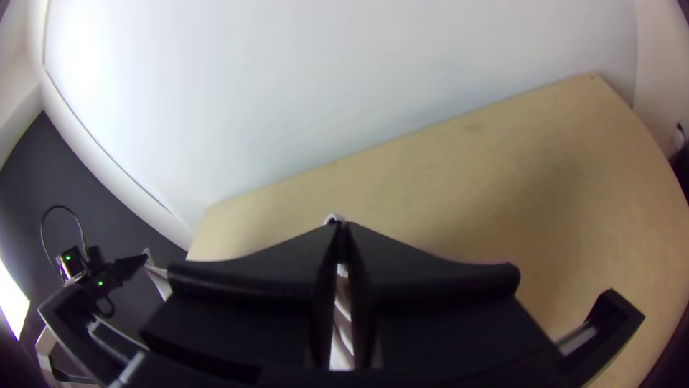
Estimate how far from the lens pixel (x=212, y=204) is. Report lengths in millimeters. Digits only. 833
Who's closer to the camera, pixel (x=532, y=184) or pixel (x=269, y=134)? pixel (x=532, y=184)
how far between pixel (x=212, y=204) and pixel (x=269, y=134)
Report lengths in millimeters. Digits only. 480
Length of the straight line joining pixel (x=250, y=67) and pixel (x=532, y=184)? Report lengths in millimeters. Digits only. 518
